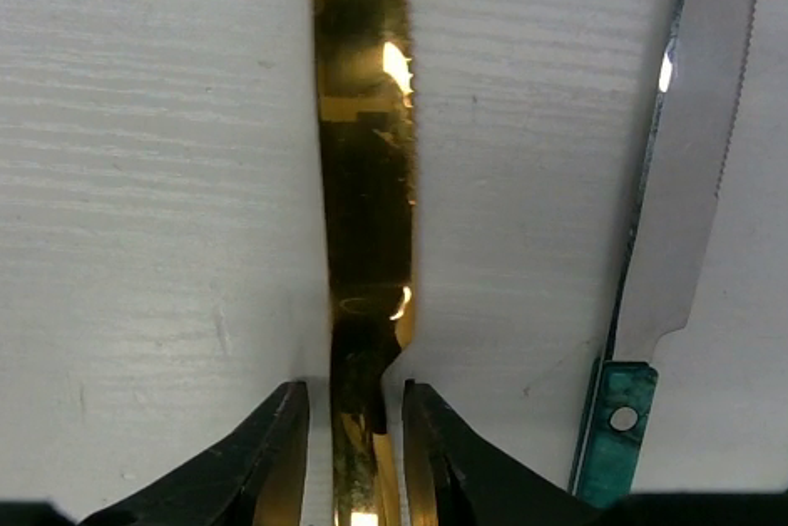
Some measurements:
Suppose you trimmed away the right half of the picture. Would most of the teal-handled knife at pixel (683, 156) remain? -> No.
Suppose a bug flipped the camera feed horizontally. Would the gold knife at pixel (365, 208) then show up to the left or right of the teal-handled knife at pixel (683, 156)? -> Right.
